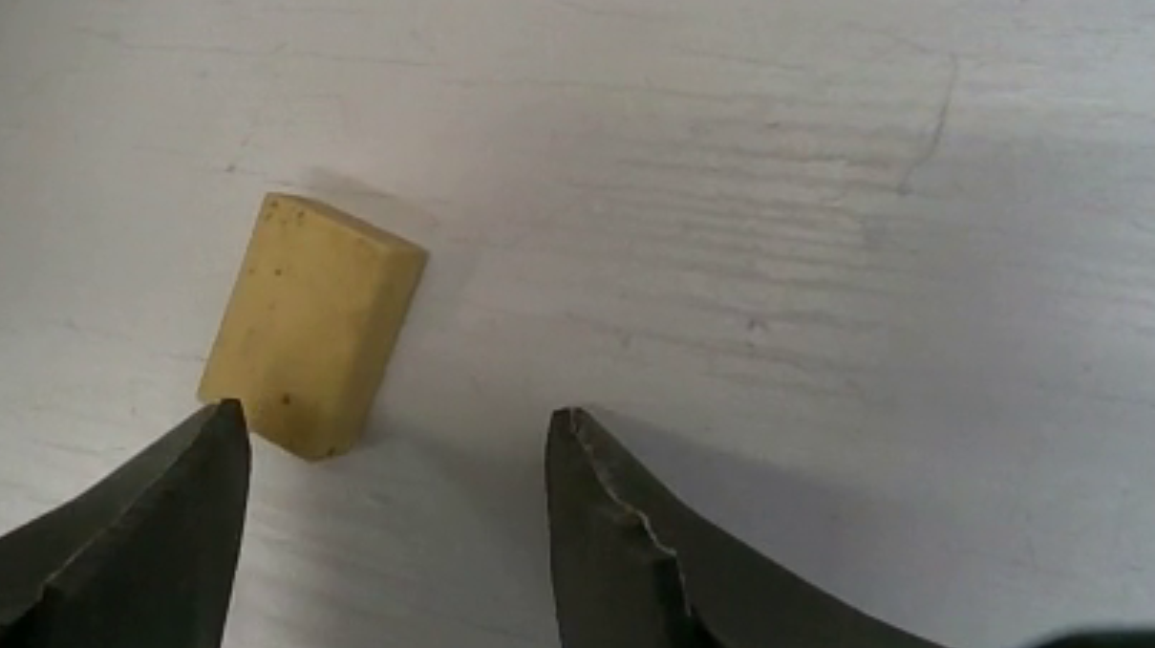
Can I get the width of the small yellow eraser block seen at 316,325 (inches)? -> 1 in.
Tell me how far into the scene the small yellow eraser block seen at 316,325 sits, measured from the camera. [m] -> 0.16 m.
